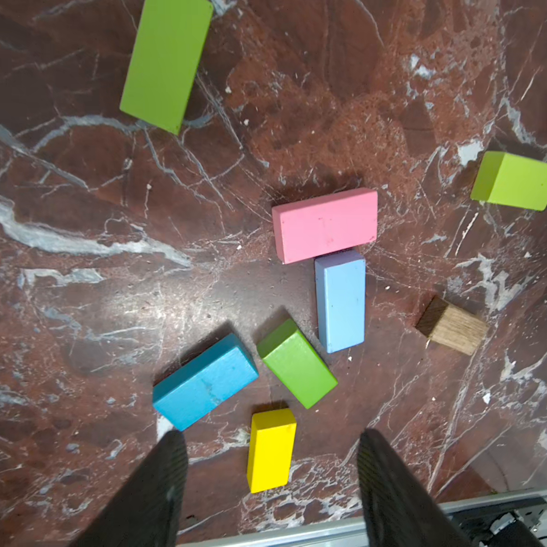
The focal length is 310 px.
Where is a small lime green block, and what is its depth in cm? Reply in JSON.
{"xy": [288, 354], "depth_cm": 19.8}
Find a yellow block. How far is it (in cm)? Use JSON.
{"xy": [272, 426], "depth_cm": 21.8}
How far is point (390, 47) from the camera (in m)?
0.16
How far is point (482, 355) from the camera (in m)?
0.29
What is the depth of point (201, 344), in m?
0.19
